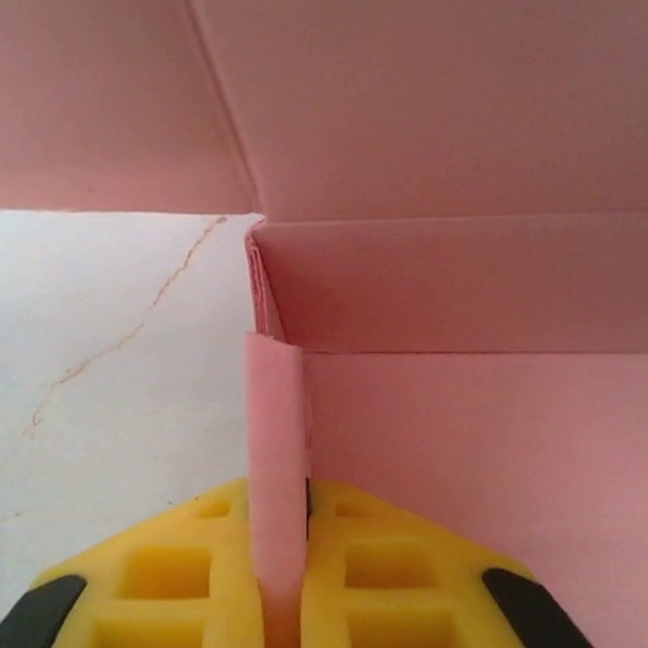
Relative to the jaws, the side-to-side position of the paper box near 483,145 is 2.5 cm to the right.
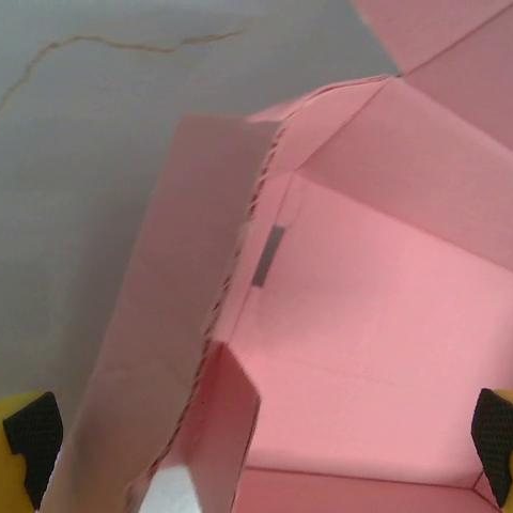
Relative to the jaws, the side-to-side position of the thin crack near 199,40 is 2.4 cm to the left.
